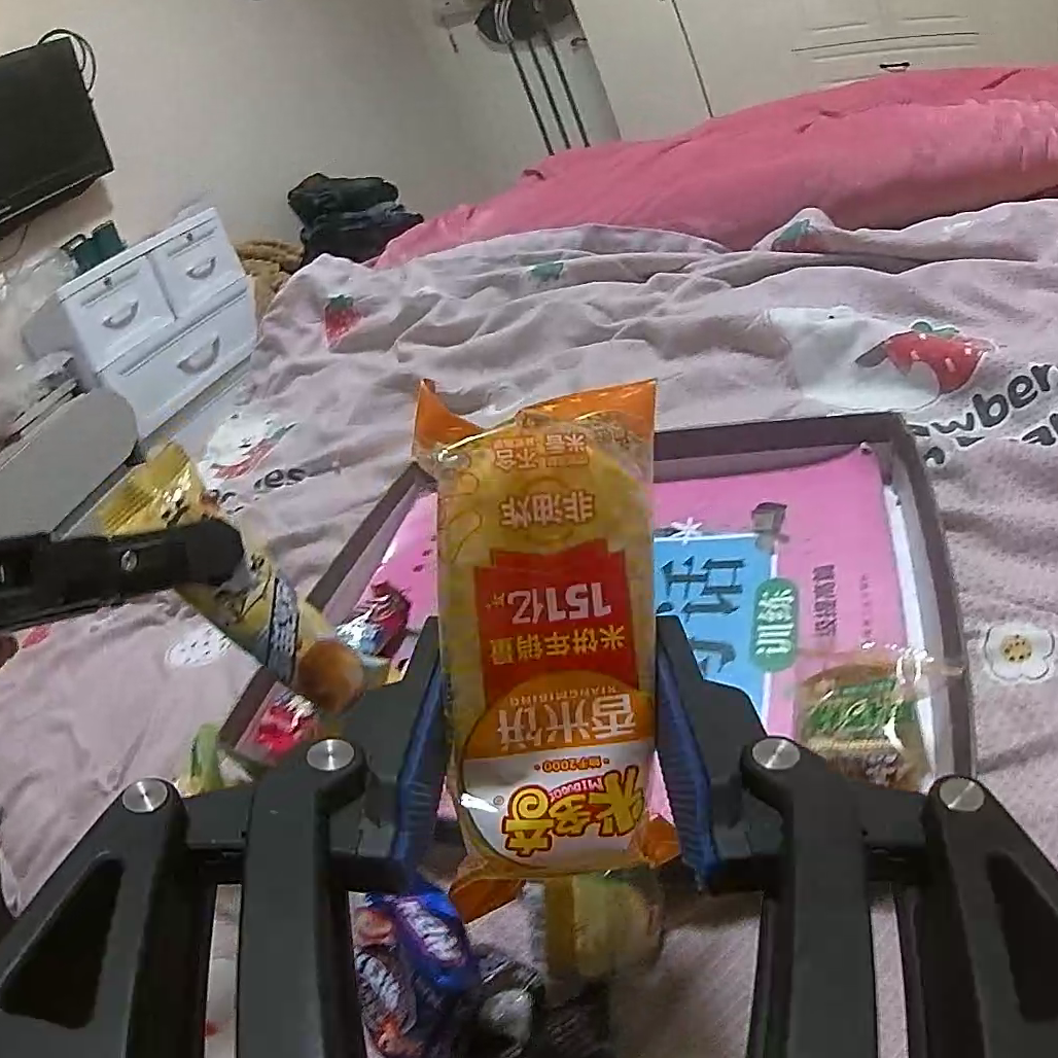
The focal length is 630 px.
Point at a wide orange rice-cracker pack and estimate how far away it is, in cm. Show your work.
Location: (549, 627)
Edges: (439, 634), (655, 633)
Size in the image = sqrt((655 - 439)^2 + (634 - 633)^2) = 216 px
True size ≈ 3.5 cm
Distance from the camera = focal length * true size / size in the image = 630 * 3.5 / 216 = 10.2 cm
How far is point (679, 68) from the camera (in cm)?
212.8
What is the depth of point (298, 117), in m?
2.08
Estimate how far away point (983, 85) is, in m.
0.91
